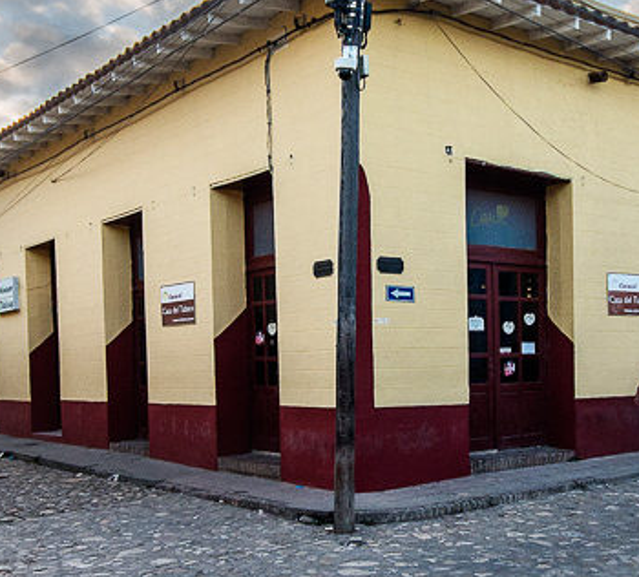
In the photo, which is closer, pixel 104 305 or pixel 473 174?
pixel 473 174

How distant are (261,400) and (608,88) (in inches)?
249

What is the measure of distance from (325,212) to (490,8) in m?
3.05

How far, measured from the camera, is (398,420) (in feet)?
29.3

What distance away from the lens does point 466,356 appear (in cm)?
951

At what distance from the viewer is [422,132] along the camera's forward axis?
9.30 metres

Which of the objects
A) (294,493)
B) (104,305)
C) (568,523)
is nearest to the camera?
(568,523)

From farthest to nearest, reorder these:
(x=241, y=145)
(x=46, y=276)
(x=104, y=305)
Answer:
1. (x=46, y=276)
2. (x=104, y=305)
3. (x=241, y=145)

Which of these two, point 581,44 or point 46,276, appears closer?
point 581,44

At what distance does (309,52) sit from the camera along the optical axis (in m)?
9.47

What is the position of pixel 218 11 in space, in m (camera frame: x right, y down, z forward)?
(-1.14, -3.18, 9.88)

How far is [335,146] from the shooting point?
8.98 m

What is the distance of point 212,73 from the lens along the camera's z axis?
36.6ft

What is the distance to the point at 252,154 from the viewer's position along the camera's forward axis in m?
10.3

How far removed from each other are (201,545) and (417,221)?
4.11 metres

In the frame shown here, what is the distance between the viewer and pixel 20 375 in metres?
16.8

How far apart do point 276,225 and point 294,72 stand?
1.75 m

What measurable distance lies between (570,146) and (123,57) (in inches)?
236

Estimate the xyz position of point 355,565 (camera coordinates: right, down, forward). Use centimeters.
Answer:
(27, 205, 625)

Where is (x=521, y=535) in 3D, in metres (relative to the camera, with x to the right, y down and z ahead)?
(1.72, 2.10, 6.98)

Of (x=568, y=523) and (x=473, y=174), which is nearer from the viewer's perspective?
(x=568, y=523)

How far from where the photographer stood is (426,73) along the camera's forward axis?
9.39 meters

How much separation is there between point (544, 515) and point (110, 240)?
28.1 feet
